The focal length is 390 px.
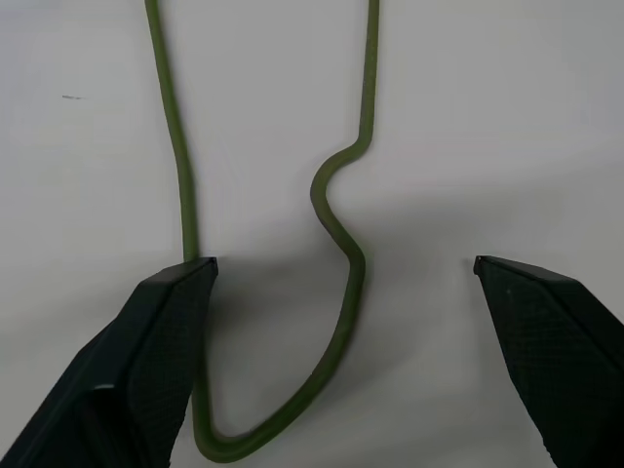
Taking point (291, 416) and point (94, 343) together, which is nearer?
point (94, 343)

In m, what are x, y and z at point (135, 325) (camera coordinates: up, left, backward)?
(-0.015, 0.029, -0.064)

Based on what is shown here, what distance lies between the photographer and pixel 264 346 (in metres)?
0.101

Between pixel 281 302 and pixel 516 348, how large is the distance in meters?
0.057

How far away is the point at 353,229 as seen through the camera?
111mm

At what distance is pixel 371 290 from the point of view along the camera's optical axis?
107 mm

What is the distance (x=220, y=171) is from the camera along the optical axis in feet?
0.373

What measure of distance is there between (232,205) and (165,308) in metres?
0.047

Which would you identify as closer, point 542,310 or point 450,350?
point 542,310

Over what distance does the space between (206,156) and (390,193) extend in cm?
5.6

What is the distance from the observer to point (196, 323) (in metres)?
0.084

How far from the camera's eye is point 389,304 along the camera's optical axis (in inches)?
4.17

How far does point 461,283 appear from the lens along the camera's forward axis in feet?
0.361

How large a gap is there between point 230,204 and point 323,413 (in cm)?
6.1

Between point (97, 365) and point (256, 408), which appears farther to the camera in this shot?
point (256, 408)

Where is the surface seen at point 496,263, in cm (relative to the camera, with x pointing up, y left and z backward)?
(-0.7, -4.5, -9.3)

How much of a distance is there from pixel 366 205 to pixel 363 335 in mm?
37

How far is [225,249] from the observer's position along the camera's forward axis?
0.108m

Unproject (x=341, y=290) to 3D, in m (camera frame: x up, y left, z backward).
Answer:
(-0.015, -0.009, -0.107)

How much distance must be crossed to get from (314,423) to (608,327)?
66mm

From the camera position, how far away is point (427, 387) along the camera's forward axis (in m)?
0.100
